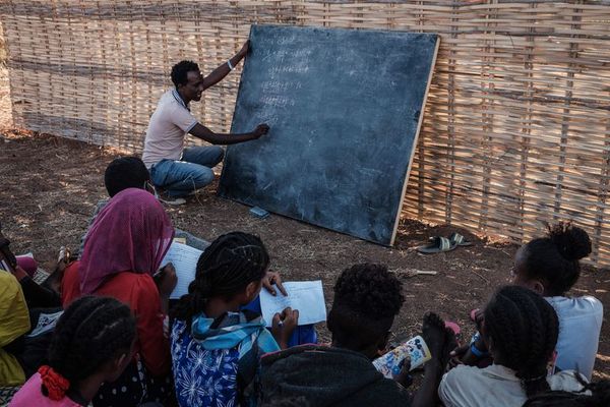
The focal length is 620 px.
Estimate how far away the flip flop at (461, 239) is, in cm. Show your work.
Opposite edges: (451, 234), (471, 245)
Physical size ≈ 19.1 cm
Apparent size = √((471 − 451)² + (245 − 234)²) = 23 px
Distance = focal length × physical size / apparent size = 620 × 19.1 / 23 = 514.9 cm
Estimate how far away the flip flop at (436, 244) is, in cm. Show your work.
Opposite edges: (416, 250), (456, 244)
Physical size ≈ 34.1 cm
Apparent size = √((456 − 416)² + (250 − 244)²) = 40 px
Distance = focal length × physical size / apparent size = 620 × 34.1 / 40 = 528.5 cm
